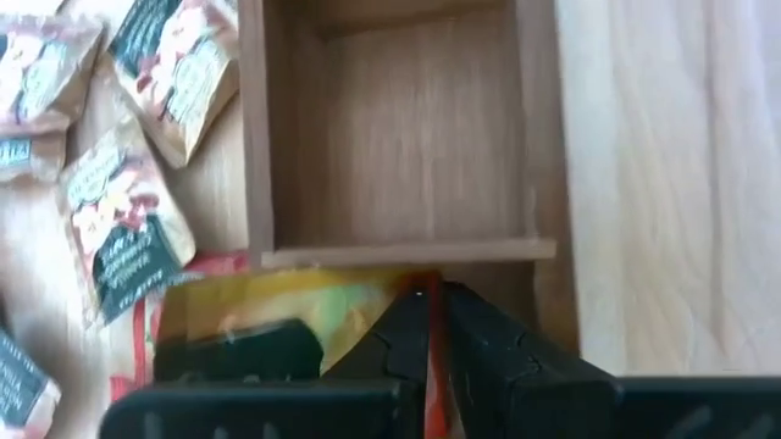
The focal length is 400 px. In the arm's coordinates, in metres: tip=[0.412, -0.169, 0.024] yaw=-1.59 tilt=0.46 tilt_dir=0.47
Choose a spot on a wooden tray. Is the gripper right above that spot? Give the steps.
Wooden tray: pixel (394, 162)
Spot straight below the gripper: (439, 286)
Error right in the image ≈ -0.015 m
Error up in the image ≈ 0.042 m
Image right, in the arm's axes = (cos(yaw), sin(yaw)) = (cos(-1.59), sin(-1.59)) = (-0.019, -1.000)
Image up, in the arm's axes = (-sin(yaw), cos(yaw)) = (1.000, -0.019)
Move = error right × image right + error up × image up = -0.015 × (-0.019, -1.000) + 0.042 × (1.000, -0.019) = (0.042, 0.014) m
Goal = tip + move = (0.412, -0.169) + (0.042, 0.014) = (0.454, -0.155) m
Distance to move = √(0.042² + 0.014²) = 0.044 m
Lined up (within 0.02 m)? 0.044 ≥ 0.02, so no
